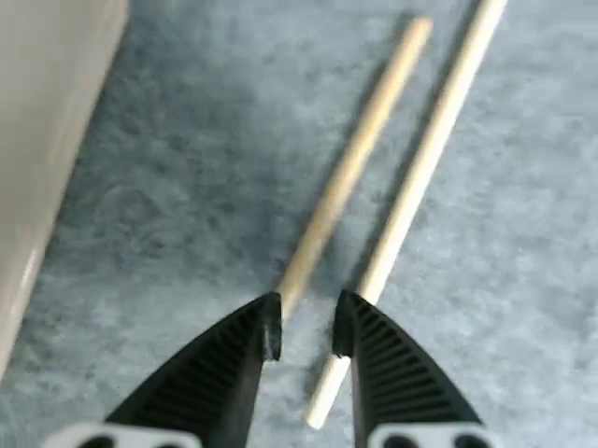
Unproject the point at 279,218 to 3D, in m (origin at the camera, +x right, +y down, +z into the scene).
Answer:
(-0.009, -0.002, 0.128)

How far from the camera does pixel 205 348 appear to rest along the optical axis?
0.320 feet

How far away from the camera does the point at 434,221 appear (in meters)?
0.130

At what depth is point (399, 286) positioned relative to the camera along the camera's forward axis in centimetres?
13.2

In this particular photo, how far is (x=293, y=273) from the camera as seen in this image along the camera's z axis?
130mm

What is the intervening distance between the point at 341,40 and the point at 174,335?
0.102m

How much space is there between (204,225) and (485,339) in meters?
0.096

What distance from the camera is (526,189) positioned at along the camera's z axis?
0.425 feet

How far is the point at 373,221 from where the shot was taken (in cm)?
12.9

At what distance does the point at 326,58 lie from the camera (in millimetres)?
122

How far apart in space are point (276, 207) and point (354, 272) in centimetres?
3.1

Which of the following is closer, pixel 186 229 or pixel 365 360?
pixel 365 360

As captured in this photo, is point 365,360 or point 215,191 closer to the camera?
point 365,360

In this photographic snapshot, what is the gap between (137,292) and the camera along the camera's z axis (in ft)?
0.422

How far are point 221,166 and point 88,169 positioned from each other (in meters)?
0.039

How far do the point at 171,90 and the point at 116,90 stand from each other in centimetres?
1.6

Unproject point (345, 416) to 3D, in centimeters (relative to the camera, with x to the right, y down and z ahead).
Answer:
(1.1, 6.2, 13.7)

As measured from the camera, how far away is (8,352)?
0.126 m

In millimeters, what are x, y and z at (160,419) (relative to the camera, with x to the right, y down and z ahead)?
(-28, 36, 79)

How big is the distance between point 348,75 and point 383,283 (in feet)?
0.208

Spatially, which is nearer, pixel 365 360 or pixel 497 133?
pixel 365 360
